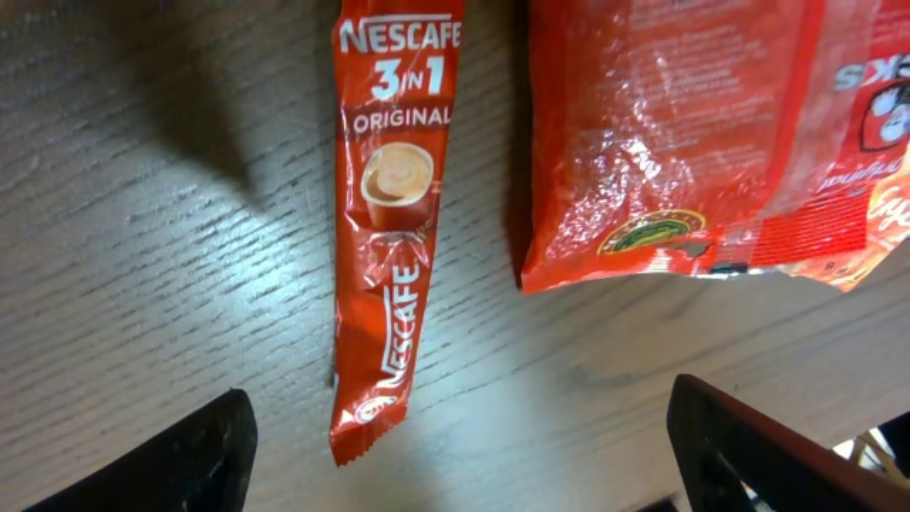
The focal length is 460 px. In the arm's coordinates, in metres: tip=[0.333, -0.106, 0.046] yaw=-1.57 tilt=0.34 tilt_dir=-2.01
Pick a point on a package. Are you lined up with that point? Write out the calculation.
Package: at (721, 105)
Spot straight below the gripper: (402, 294)
Error right in the image ≈ 0.071 m
Error up in the image ≈ 0.054 m
Image right, in the arm's axes = (cos(yaw), sin(yaw)) = (cos(-1.57), sin(-1.57)) = (0.001, -1.000)
Image up, in the arm's axes = (-sin(yaw), cos(yaw)) = (1.000, 0.001)
Move = error right × image right + error up × image up = 0.071 × (0.001, -1.000) + 0.054 × (1.000, 0.001) = (0.054, -0.071) m
Goal = tip + move = (0.333, -0.106) + (0.054, -0.071) = (0.387, -0.177) m
Distance to move = √(0.054² + (-0.071)²) = 0.089 m
Lined up (within 0.02 m)? 0.089 ≥ 0.02, so no
